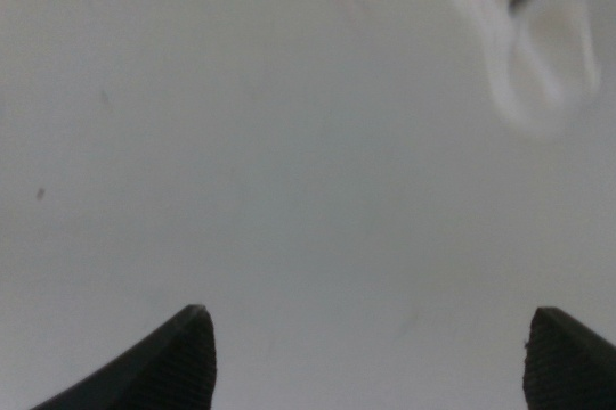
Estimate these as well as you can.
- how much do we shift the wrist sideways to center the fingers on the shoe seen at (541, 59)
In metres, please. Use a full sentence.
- Seen from the wrist camera, the shoe seen at (541, 59) is offset from the fingertips by 0.099 metres right.
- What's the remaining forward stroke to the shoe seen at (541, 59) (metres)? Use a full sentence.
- To be level with the shoe seen at (541, 59), the gripper must still advance 0.188 metres.
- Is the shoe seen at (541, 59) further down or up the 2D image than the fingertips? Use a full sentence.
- In the 2D image, the shoe seen at (541, 59) appears further up.
